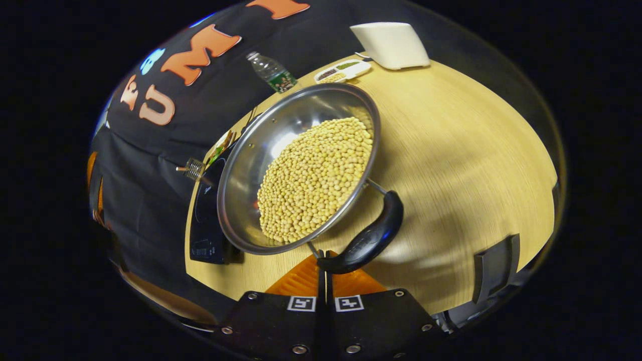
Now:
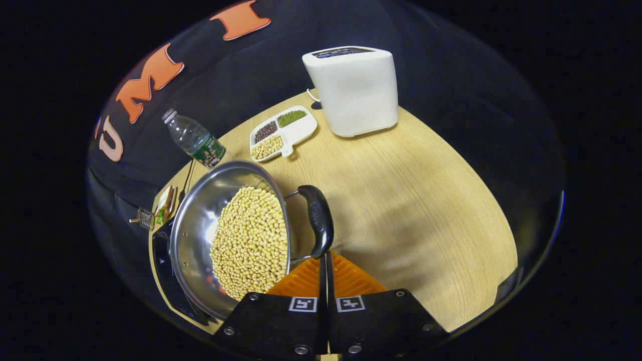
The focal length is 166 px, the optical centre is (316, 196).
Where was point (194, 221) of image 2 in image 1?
[266, 132]
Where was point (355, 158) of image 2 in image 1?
[403, 79]
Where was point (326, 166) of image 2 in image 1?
[383, 84]
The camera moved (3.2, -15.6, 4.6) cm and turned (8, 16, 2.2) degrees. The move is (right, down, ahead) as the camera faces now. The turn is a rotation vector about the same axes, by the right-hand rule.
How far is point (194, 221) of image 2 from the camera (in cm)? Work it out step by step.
In image 1: (266, 132)
Lens distortion: too large to triangulate
Depth by eye ≈ 24.1 cm
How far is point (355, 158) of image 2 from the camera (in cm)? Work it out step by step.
In image 1: (403, 79)
Lens distortion: too large to triangulate
Depth by eye ≈ 22.3 cm
